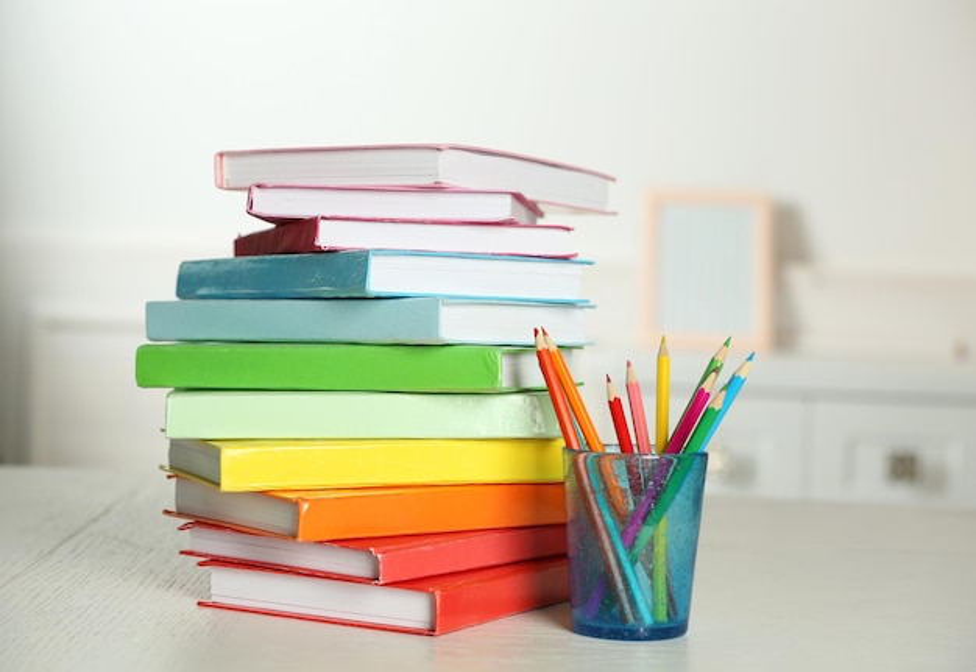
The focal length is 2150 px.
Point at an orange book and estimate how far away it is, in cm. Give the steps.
Location: (373, 509)
Endpoints: (167, 512), (563, 505)
Apparent size = sqrt((563 - 167)^2 + (512 - 505)^2) = 396 px
True size: about 21.8 cm
Depth = focal length * true size / apparent size = 2150 * 21.8 / 396 = 118.4 cm
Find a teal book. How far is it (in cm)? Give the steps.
Location: (364, 321)
Endpoints: (145, 318), (585, 325)
Apparent size = sqrt((585 - 145)^2 + (325 - 318)^2) = 440 px
True size: about 24.7 cm
Depth = focal length * true size / apparent size = 2150 * 24.7 / 440 = 120.7 cm
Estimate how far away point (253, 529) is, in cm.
118.4
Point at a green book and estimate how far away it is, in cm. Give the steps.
Location: (339, 365)
Endpoints: (136, 365), (569, 353)
Apparent size = sqrt((569 - 136)^2 + (365 - 353)^2) = 433 px
True size: about 24.2 cm
Depth = focal length * true size / apparent size = 2150 * 24.2 / 433 = 120.2 cm
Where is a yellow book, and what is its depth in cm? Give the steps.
Location: (368, 460)
Endpoints: (169, 463), (562, 460)
Apparent size = sqrt((562 - 169)^2 + (463 - 460)^2) = 393 px
True size: about 21.7 cm
Depth = focal length * true size / apparent size = 2150 * 21.7 / 393 = 118.7 cm
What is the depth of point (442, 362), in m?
1.18
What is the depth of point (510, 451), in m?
1.21
